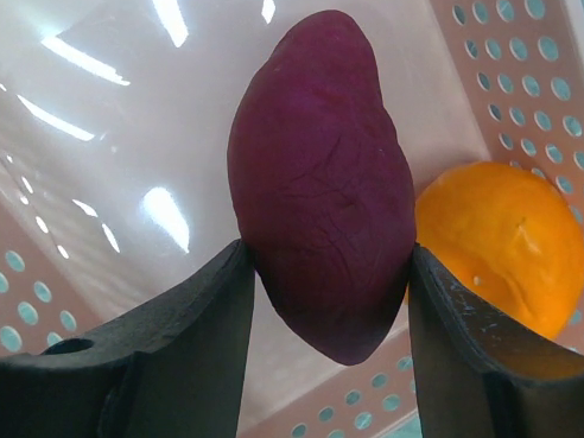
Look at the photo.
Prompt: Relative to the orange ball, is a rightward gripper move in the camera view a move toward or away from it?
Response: toward

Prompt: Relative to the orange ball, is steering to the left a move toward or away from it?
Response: away from

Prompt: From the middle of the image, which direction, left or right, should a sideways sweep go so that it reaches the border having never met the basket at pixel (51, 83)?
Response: right

